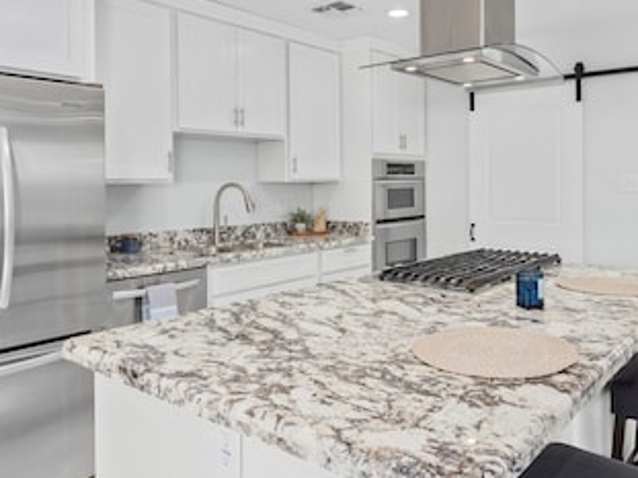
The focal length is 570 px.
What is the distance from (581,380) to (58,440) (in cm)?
221

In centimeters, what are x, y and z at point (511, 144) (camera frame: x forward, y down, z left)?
(425, -73, -150)

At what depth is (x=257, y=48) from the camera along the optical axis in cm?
369

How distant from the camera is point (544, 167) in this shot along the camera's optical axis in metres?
4.11

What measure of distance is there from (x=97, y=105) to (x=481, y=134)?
9.70ft

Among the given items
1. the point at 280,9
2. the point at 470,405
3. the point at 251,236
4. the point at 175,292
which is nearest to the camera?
the point at 470,405

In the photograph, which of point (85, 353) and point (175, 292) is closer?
point (85, 353)

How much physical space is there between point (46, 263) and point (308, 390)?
1.70m

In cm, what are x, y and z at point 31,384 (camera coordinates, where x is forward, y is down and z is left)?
(244, 56, 113)

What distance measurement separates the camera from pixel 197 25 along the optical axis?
3347mm

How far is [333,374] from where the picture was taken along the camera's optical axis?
122 centimetres

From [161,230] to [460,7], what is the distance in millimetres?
2347

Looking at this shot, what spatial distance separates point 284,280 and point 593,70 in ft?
8.54

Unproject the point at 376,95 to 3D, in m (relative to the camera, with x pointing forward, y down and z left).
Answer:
(4.17, -1.08, -0.44)

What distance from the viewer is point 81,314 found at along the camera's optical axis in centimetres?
256

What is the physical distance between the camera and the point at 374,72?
4144mm

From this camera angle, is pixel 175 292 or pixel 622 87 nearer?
pixel 175 292

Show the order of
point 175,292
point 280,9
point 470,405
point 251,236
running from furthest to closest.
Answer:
point 251,236
point 280,9
point 175,292
point 470,405

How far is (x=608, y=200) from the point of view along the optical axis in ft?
12.6

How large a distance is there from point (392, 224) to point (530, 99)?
1409 millimetres

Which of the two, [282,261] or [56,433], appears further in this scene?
[282,261]

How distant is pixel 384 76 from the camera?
421 cm

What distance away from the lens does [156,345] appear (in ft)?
4.76
